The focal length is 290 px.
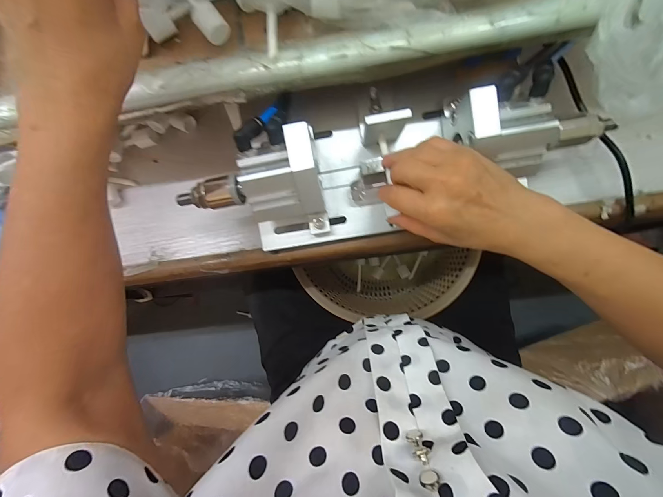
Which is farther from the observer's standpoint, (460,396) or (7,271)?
(460,396)

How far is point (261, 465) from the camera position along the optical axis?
0.532 feet

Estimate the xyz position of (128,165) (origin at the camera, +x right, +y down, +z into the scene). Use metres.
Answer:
(-0.253, -0.103, 0.357)

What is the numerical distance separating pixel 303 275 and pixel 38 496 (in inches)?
14.35

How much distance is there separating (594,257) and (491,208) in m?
0.078

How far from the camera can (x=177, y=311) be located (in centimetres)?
104.5

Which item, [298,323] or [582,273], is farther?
[298,323]

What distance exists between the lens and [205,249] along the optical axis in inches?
13.44

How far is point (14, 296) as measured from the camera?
16.2 centimetres

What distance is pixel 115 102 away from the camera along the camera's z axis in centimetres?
17.9

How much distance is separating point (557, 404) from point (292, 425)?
16.9cm

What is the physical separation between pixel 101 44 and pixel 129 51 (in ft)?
0.064

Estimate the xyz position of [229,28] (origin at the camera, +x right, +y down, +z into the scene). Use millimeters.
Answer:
(-85, -183, 241)

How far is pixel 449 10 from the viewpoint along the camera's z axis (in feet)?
0.691

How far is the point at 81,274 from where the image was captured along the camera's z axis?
17.4 centimetres

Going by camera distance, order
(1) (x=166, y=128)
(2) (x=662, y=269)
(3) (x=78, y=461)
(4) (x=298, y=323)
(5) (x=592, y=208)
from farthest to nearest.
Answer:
(4) (x=298, y=323) > (1) (x=166, y=128) > (5) (x=592, y=208) > (2) (x=662, y=269) > (3) (x=78, y=461)

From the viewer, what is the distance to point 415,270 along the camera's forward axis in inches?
22.12

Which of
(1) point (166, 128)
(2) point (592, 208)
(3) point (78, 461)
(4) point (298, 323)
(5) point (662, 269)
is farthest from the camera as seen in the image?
(4) point (298, 323)

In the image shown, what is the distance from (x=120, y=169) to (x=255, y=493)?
380mm

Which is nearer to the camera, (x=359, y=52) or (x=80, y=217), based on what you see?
(x=80, y=217)

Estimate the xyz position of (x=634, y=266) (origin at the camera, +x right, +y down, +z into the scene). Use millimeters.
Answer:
(208, 13, 198)

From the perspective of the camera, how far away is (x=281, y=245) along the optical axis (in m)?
0.307

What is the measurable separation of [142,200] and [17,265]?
0.709 feet
